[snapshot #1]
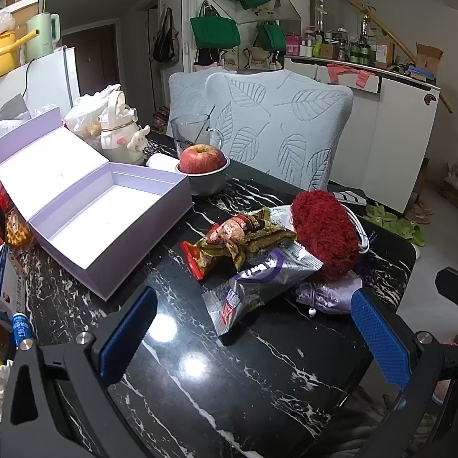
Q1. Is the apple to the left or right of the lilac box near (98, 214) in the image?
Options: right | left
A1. right

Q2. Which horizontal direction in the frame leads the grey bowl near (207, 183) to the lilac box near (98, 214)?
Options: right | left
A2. left

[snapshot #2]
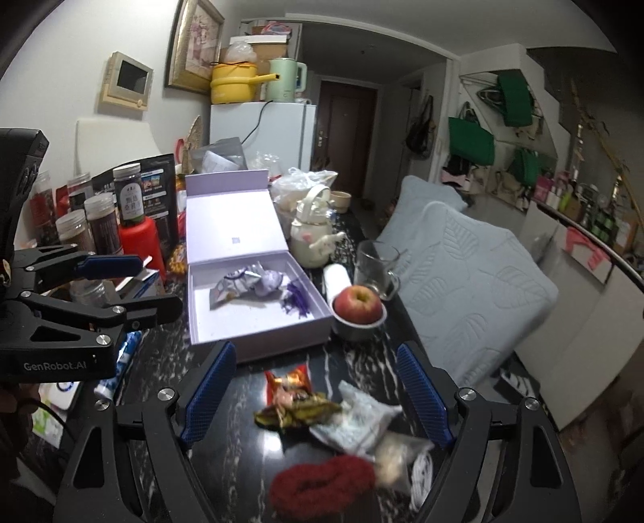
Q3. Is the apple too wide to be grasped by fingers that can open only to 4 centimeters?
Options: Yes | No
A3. Yes

